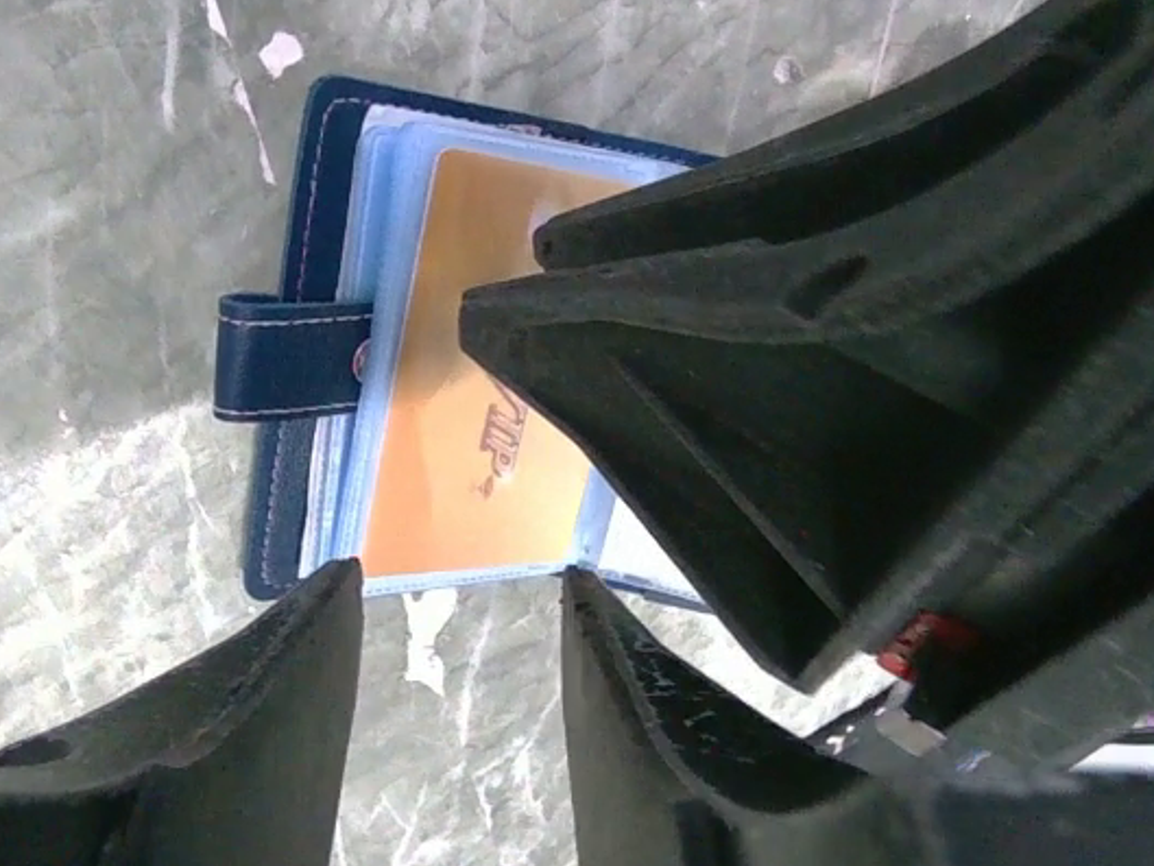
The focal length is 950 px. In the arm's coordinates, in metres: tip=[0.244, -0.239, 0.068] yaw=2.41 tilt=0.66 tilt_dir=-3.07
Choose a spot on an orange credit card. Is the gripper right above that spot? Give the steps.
Orange credit card: pixel (478, 478)
Where the gripper would land: (363, 479)
Error right in the image ≈ 0.025 m
Error up in the image ≈ -0.004 m
Image right, in the arm's axes = (cos(yaw), sin(yaw)) = (cos(2.41), sin(2.41)) = (-0.744, 0.668)
Image up, in the arm's axes = (-sin(yaw), cos(yaw)) = (-0.668, -0.744)
Move = error right * image right + error up * image up = 0.025 * (-0.744, 0.668) + (-0.004) * (-0.668, -0.744) = (-0.016, 0.020) m
New position = tip + move = (0.244, -0.239) + (-0.016, 0.020) = (0.228, -0.219) m
Length of the move = sqrt((-0.016)^2 + 0.020^2) = 0.026 m
Lined up (within 0.02 m)? 0.026 >= 0.02, so no
